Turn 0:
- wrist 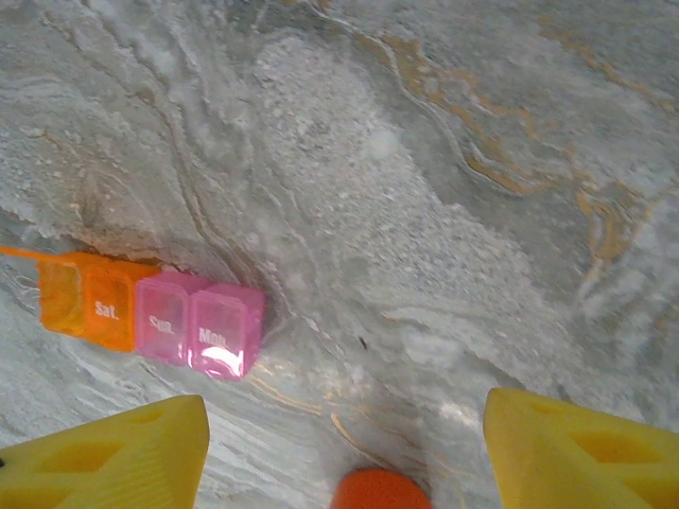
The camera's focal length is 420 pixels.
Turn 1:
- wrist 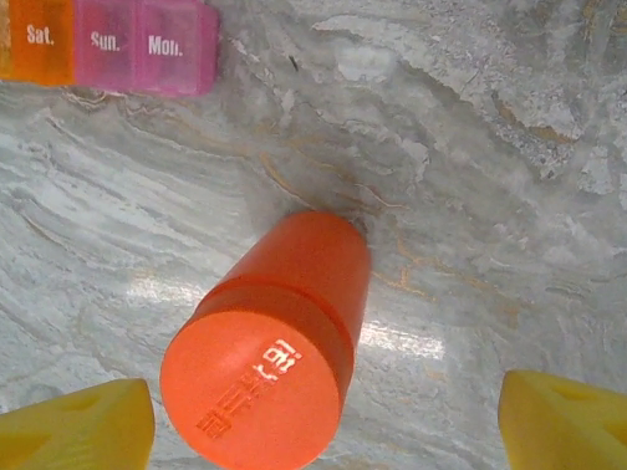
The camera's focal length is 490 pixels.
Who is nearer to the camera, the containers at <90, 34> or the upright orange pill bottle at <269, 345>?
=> The upright orange pill bottle sits closer.
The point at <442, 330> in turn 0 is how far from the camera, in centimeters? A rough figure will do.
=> Depth: 18 cm.
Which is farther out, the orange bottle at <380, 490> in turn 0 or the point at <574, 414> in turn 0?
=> It's the orange bottle at <380, 490> in turn 0.
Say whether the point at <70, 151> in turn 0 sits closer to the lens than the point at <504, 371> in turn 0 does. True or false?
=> false
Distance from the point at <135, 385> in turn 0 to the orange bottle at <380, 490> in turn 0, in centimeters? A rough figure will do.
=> 14 cm or so.
